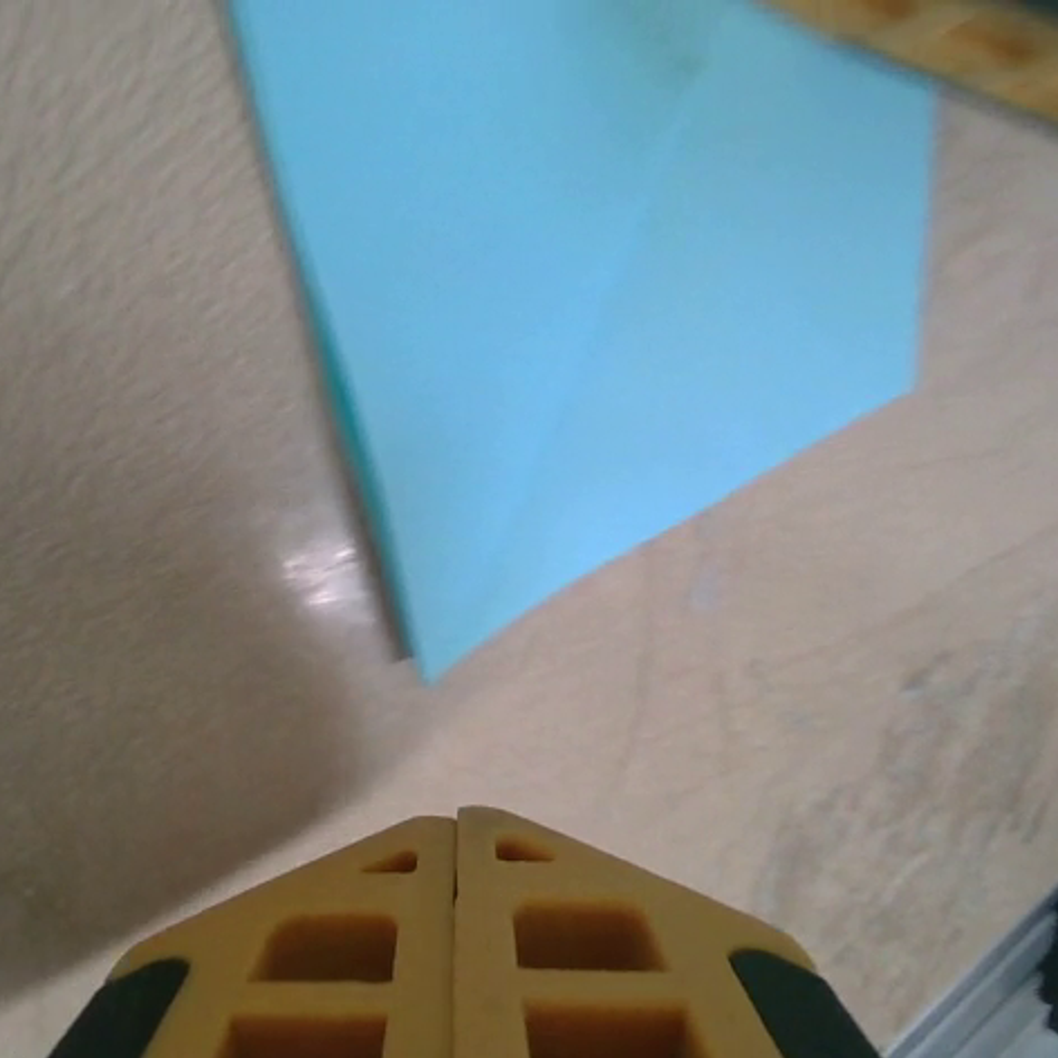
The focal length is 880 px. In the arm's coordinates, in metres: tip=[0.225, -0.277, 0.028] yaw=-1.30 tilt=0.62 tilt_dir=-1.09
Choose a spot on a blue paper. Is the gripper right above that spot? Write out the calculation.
Blue paper: at (610, 252)
Where the gripper would land: (381, 784)
Error right in the image ≈ 0.030 m
Error up in the image ≈ 0.060 m
Image right, in the arm's axes = (cos(yaw), sin(yaw)) = (cos(-1.30), sin(-1.30)) = (0.267, -0.964)
Image up, in the arm's axes = (-sin(yaw), cos(yaw)) = (0.964, 0.267)
Move = error right × image right + error up × image up = 0.030 × (0.267, -0.964) + 0.060 × (0.964, 0.267) = (0.066, -0.013) m
New position = tip + move = (0.225, -0.277) + (0.066, -0.013) = (0.291, -0.290) m
Length of the move = √(0.066² + (-0.013)²) = 0.067 m
Lined up (within 0.02 m)? 0.067 ≥ 0.02, so no
